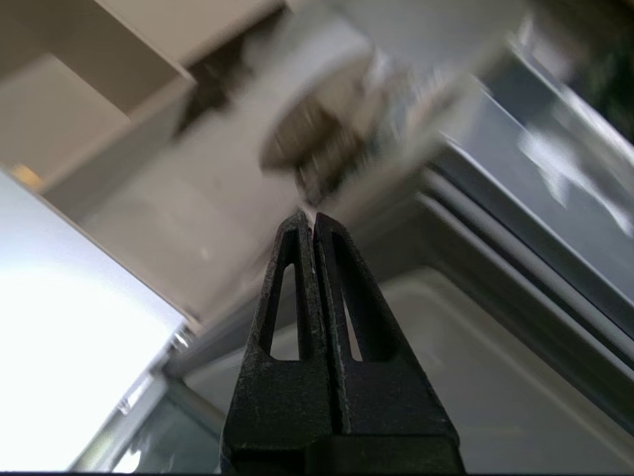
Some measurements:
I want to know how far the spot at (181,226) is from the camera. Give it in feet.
4.4
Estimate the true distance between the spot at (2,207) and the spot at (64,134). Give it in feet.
2.8
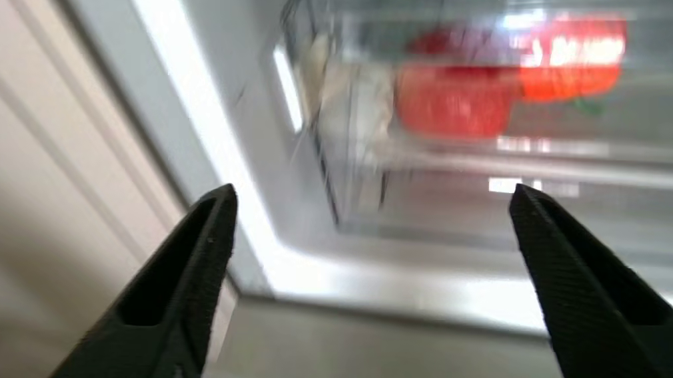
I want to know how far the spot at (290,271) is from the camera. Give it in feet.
0.9
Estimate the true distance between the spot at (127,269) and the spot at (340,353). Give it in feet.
0.6
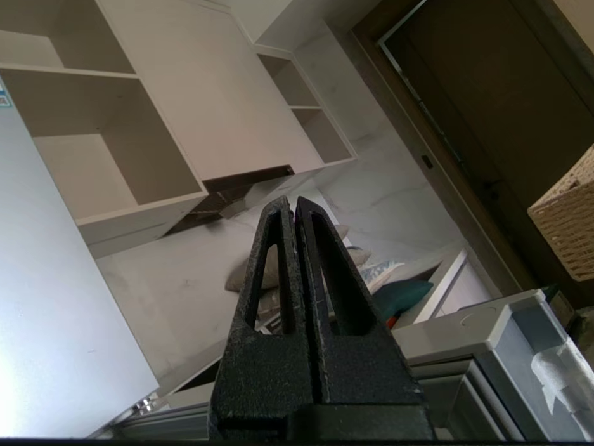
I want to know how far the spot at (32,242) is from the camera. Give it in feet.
1.9
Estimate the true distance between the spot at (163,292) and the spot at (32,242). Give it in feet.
2.9
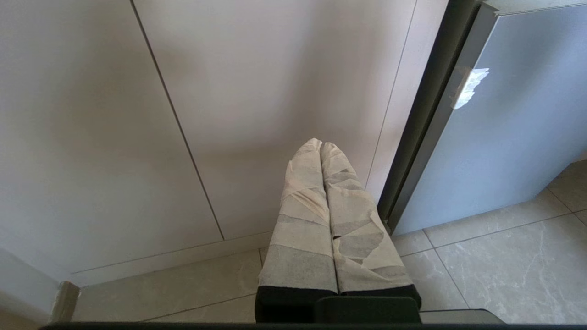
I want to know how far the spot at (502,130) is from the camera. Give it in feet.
2.4
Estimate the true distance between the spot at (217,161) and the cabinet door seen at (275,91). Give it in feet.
0.7
